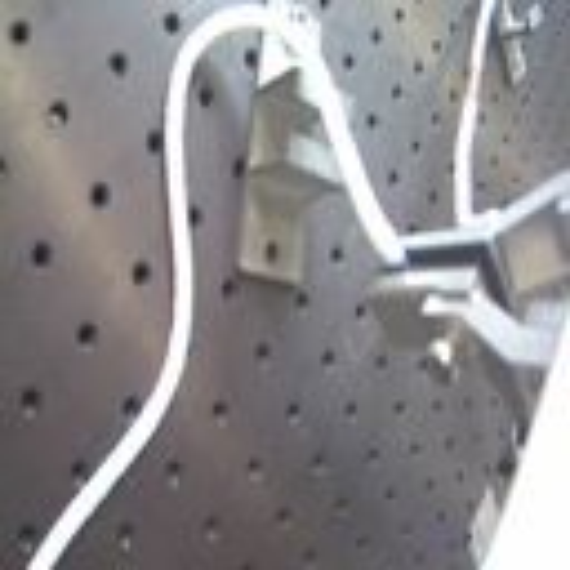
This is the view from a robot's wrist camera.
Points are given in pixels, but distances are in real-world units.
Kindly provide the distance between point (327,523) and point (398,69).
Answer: Around 17.0 cm.
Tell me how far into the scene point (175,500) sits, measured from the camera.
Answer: Around 15.7 cm.
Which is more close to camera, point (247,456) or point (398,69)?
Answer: Point (247,456).
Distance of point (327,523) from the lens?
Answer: Around 20.0 cm.
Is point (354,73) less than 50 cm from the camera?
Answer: Yes.
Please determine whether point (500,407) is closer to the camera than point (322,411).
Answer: No.
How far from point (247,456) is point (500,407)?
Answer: Around 19.9 cm.
